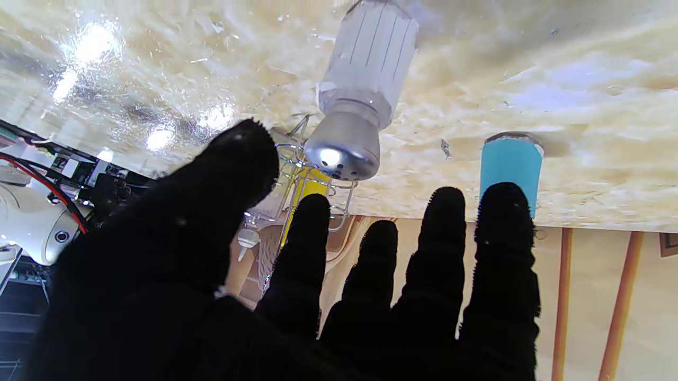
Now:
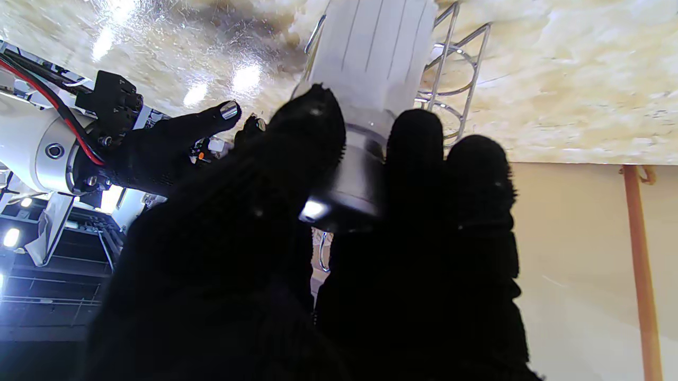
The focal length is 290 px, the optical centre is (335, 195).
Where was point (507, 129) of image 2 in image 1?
[400, 200]
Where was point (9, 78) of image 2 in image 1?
[28, 176]
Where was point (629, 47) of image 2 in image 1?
[438, 168]
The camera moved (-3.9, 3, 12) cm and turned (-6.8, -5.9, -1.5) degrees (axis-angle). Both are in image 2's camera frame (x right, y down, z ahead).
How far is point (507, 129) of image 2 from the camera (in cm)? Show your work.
In image 1: (400, 200)
Lens distortion: small
With the camera's turn undone = (400, 200) rotated by (6.8, 5.9, 1.5) degrees = (433, 167)
Disparity in x = 433 - 507 = -74 px
Pixels from centre = 433 - 335 = 98 px
Depth = (focal length * move right - pixels from centre * move ahead) / disparity = (290 * (-3.9) - 98 * 12) / (-74) = (-1131 - 1176) / (-74) = -2307 / (-74) = 31.2 cm
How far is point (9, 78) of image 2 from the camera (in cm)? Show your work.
In image 1: (28, 176)
Lens distortion: too large to triangulate
Estimated depth: about 25.1 cm
